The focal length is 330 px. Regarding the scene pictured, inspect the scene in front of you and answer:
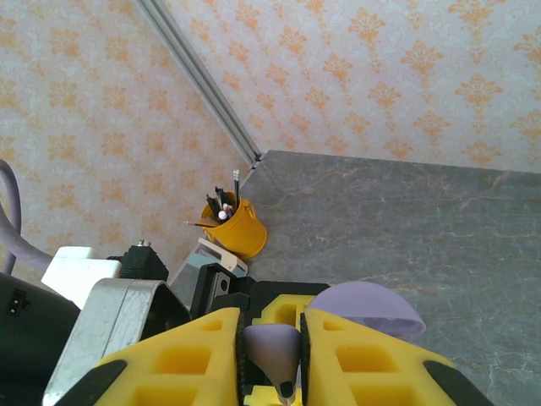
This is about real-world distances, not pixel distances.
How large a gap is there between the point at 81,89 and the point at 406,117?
0.606 metres

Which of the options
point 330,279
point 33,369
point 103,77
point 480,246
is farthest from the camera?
point 103,77

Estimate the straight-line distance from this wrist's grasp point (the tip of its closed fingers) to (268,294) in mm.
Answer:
63

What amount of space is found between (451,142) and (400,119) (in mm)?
96

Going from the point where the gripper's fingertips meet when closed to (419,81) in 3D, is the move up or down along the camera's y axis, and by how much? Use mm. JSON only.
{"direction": "up", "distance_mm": 222}

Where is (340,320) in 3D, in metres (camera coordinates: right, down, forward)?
(0.016, 0.030, 0.081)

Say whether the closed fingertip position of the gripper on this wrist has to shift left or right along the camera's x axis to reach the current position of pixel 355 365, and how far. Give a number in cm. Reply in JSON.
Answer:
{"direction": "right", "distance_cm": 1.7}

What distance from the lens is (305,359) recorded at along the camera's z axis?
81mm

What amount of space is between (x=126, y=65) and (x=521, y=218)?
2.509 ft

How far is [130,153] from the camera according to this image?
71.3 centimetres

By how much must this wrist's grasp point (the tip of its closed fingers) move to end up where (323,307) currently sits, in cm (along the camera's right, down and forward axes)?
(1.9, 0.6, 3.4)

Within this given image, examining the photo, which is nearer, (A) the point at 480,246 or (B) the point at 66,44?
(A) the point at 480,246

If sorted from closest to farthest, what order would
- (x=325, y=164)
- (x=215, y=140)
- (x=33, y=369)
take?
1. (x=33, y=369)
2. (x=325, y=164)
3. (x=215, y=140)

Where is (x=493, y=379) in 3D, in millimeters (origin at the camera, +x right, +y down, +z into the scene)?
(261, 213, 390)

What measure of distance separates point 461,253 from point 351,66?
351mm

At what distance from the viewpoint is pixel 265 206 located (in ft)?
2.536

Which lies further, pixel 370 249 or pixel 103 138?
pixel 103 138

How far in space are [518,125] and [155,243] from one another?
74.7cm

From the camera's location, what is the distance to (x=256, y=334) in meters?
0.089

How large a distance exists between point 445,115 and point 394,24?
171 mm

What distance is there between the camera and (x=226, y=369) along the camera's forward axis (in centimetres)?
6.1

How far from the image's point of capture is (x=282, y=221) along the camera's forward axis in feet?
2.353

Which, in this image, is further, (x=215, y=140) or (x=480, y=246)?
(x=215, y=140)

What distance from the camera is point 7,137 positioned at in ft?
1.814

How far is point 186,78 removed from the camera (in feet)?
2.558

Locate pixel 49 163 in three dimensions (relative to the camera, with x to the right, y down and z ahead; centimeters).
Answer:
(-41.4, -6.7, 60.4)

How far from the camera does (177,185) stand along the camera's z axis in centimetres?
81.2
